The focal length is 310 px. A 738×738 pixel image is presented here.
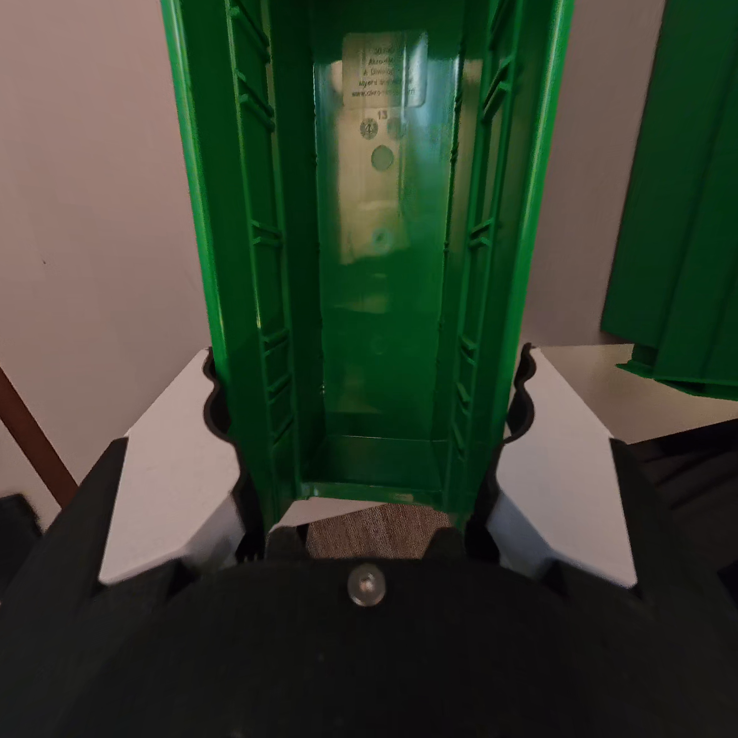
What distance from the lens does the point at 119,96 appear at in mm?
164

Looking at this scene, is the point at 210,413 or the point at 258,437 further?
the point at 258,437

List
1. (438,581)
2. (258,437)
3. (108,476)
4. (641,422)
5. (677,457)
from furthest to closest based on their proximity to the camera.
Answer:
1. (677,457)
2. (641,422)
3. (258,437)
4. (108,476)
5. (438,581)

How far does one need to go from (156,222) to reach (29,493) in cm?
22.1

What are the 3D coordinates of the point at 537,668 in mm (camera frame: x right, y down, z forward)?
(22, 40, 41)

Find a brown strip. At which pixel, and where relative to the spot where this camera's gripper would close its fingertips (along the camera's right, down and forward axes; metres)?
(24, 419), offset (-0.236, 0.050, 0.060)

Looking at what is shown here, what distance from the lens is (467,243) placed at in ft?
0.46

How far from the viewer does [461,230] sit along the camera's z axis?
0.15 meters

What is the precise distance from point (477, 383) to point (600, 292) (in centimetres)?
15.8

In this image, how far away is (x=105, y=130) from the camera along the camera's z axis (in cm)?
16.8

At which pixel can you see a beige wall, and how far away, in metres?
(100, 160), 0.172 metres

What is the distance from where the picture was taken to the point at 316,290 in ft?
0.58

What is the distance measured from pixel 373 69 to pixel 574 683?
21.9cm

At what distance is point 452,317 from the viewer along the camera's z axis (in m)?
0.16

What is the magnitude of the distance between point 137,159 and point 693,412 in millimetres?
426

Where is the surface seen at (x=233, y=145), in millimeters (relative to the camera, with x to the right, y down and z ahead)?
(-47, -77, 107)

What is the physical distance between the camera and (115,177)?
0.17 meters

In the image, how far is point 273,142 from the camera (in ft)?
0.43

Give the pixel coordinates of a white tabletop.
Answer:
(579,379)
